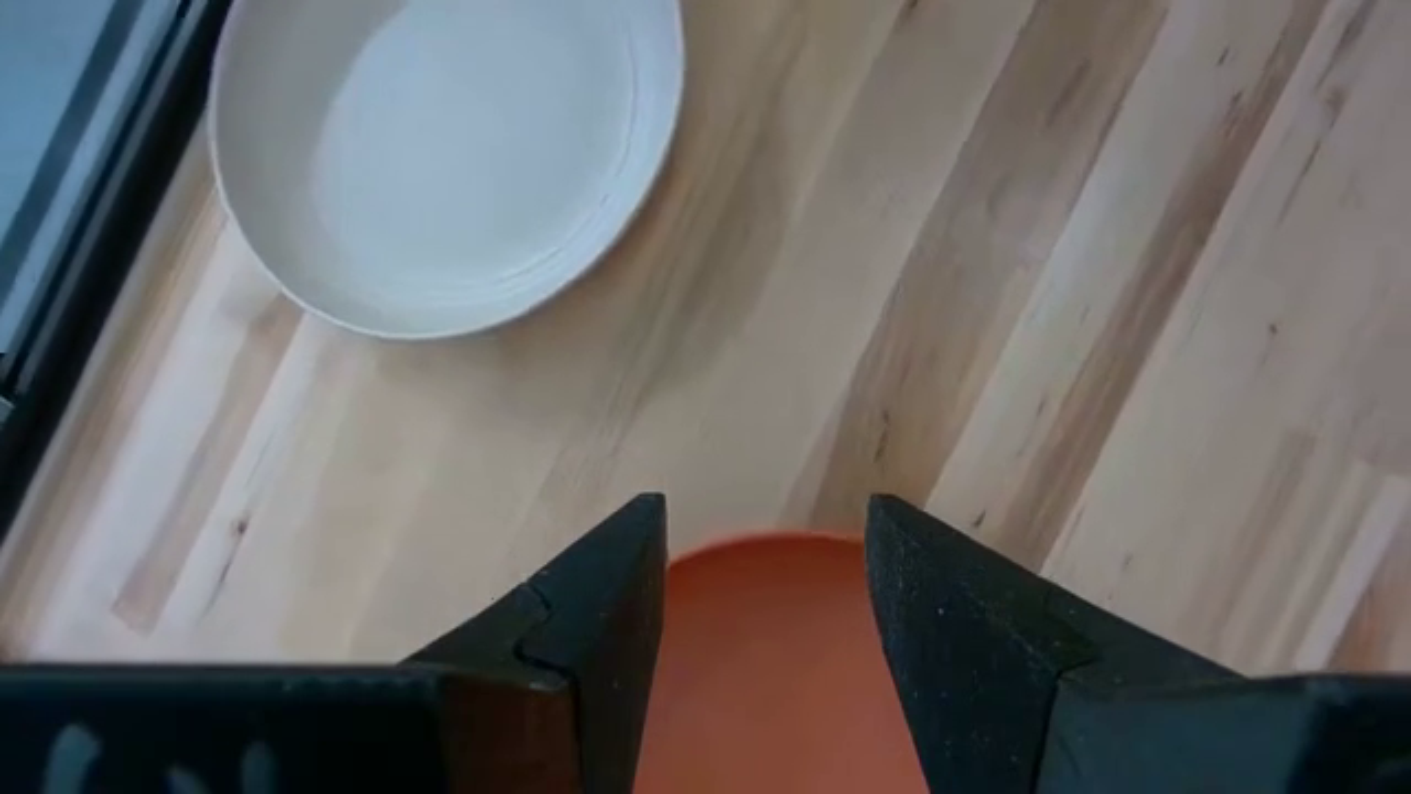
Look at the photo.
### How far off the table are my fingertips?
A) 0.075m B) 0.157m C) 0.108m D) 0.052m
B

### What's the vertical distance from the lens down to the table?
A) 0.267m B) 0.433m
A

